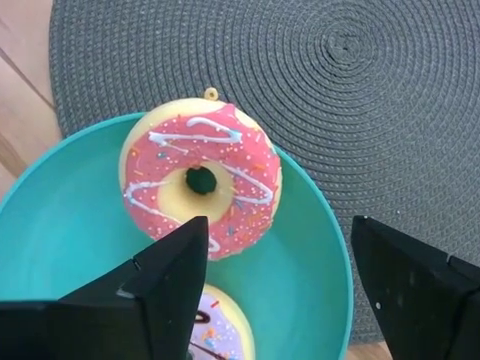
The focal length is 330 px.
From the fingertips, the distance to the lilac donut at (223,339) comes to three inches.
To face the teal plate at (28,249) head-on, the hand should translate five inches to the left and two inches down.
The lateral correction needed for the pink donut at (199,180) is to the left.
